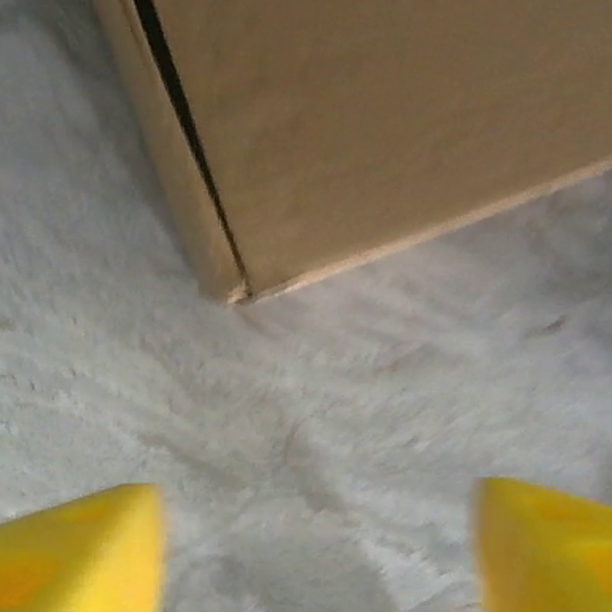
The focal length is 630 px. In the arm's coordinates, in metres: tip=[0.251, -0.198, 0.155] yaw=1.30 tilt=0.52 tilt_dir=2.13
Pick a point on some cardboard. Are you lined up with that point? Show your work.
Cardboard: at (363, 73)
Going straight down, the gripper lands at: (173, 351)
Error right in the image ≈ 0.049 m
Error up in the image ≈ 0.089 m
Image right, in the arm's axes = (cos(yaw), sin(yaw)) = (cos(1.30), sin(1.30)) = (0.267, 0.964)
Image up, in the arm's axes = (-sin(yaw), cos(yaw)) = (-0.964, 0.267)
Move = error right * image right + error up * image up = 0.049 * (0.267, 0.964) + 0.089 * (-0.964, 0.267) = (-0.073, 0.071) m
New position = tip + move = (0.251, -0.198) + (-0.073, 0.071) = (0.178, -0.127) m
Length of the move = sqrt((-0.073)^2 + 0.071^2) = 0.102 m
Lined up (within 0.02 m)? 0.102 >= 0.02, so no
